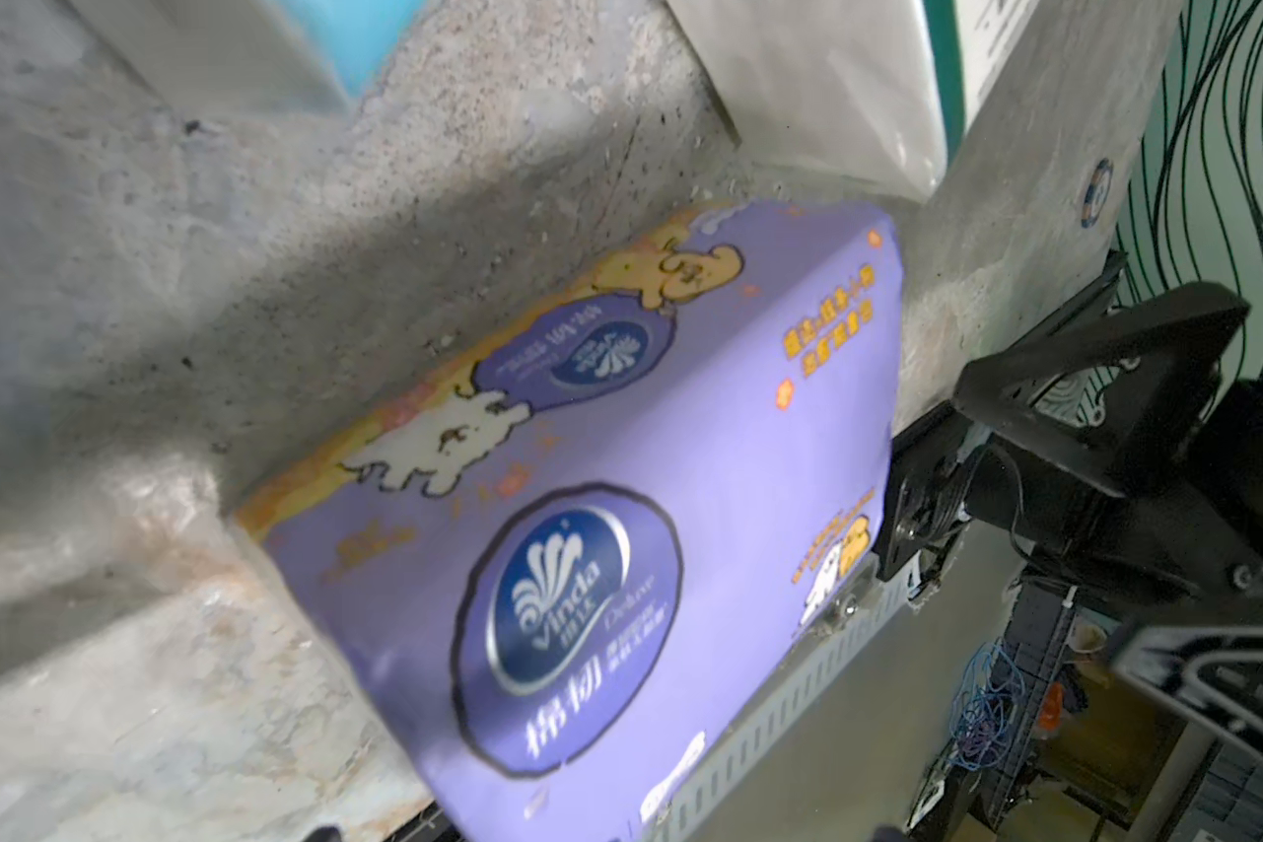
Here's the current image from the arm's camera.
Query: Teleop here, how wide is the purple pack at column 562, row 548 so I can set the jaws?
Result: 0.090 metres
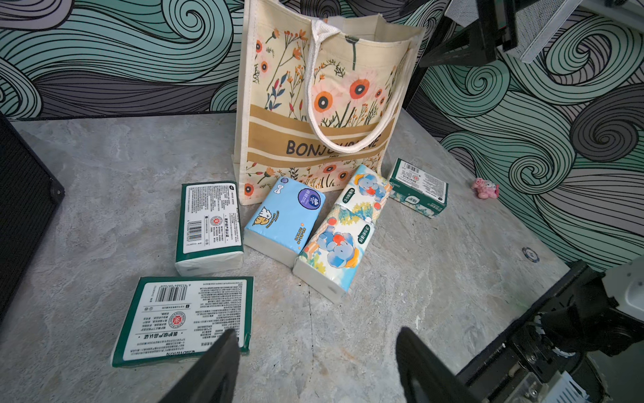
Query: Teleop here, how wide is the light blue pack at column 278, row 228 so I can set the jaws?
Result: 0.097 metres
